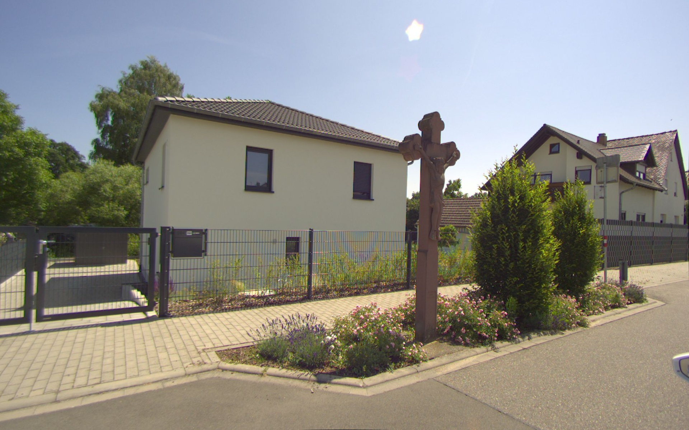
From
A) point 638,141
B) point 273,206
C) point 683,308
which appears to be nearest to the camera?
point 683,308

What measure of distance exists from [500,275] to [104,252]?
23.1 meters

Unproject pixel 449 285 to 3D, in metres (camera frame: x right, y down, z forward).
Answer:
(2.50, 1.61, 8.68)

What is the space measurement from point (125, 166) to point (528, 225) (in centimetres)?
3431

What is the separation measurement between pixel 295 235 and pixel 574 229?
813 cm

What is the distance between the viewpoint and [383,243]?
1433 cm

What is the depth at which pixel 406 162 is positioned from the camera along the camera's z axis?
14.8 ft

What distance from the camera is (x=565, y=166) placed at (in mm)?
24133

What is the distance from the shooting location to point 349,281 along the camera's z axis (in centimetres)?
743

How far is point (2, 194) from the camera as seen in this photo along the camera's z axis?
26.6m

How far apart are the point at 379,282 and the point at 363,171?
6.31 metres

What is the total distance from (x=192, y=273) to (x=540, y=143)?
2580 cm

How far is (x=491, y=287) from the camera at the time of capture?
5.84 meters

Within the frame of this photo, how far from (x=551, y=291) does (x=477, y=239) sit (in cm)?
227

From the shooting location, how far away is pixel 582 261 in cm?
713

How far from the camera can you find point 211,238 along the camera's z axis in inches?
419

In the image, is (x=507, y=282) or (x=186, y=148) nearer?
(x=507, y=282)

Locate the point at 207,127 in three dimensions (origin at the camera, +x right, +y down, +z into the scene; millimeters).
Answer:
(-4165, -2584, 10529)

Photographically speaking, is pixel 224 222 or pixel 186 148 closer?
pixel 186 148

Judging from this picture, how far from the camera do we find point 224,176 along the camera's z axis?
35.4 ft

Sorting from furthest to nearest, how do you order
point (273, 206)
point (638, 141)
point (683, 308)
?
1. point (638, 141)
2. point (273, 206)
3. point (683, 308)

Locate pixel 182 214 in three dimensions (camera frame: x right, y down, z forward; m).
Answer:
(-4.73, -0.08, 10.18)

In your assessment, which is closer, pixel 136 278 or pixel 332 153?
pixel 332 153
